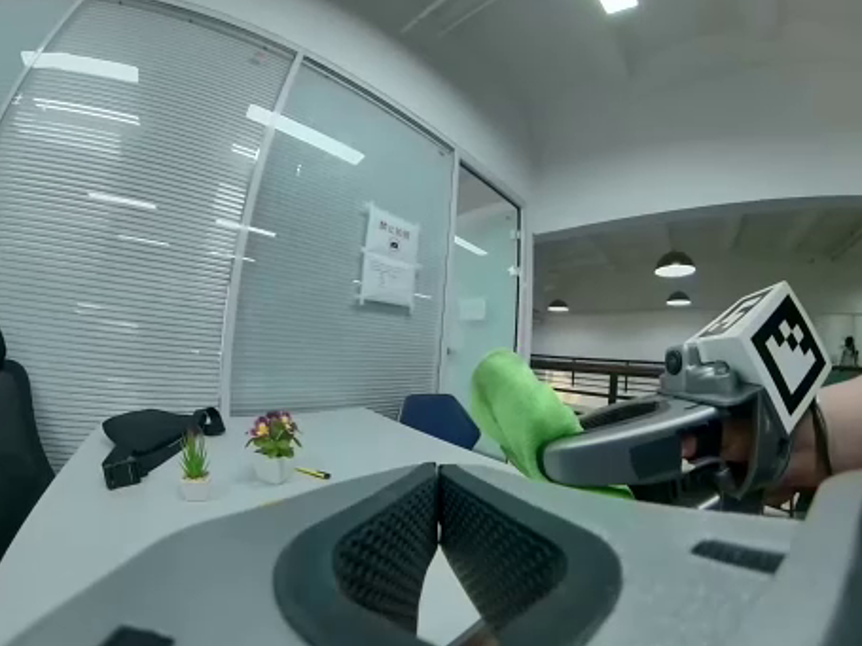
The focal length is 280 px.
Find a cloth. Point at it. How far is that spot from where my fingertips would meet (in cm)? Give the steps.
Where the fingertips would meet: pixel (449, 457), depth ~ 11.0 cm
Cloth: pixel (525, 413), depth ~ 15.9 cm
Forward = object depth - fingertip depth = 15.9 - 11.0 = 4.9 cm
Right of the fingertips ~ 4.8 cm
Down from the fingertips ~ -0.2 cm
Distance = sqrt(forward**2 + right**2 + down**2) = sqrt(4.9**2 + 4.8**2 + (-0.2)**2) = 6.9 cm
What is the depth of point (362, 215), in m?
1.298
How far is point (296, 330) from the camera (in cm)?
109.4
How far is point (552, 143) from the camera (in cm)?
254.4
